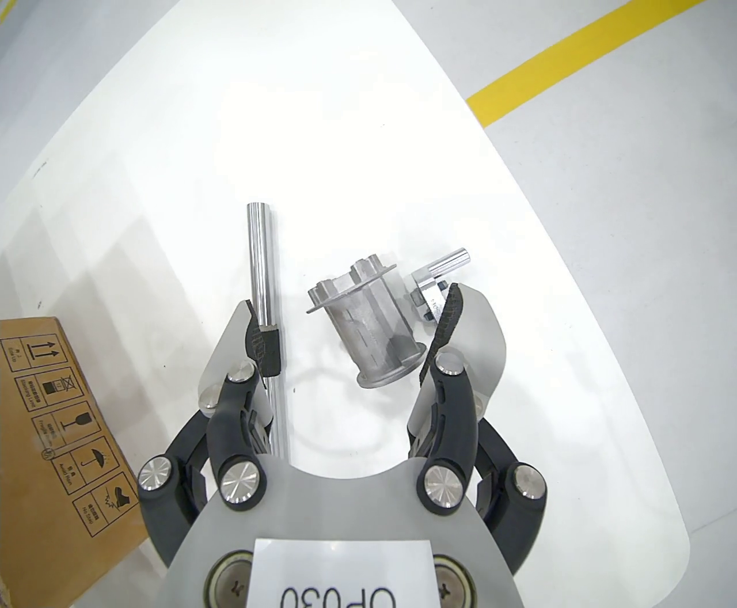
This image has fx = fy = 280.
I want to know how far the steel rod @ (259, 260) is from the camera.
0.189 m
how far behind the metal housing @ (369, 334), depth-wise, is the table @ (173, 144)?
0.075 m
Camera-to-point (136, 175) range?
0.228 m
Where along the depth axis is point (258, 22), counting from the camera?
0.196 m
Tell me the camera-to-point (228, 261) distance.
0.212 m
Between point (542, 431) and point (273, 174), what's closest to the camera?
point (542, 431)
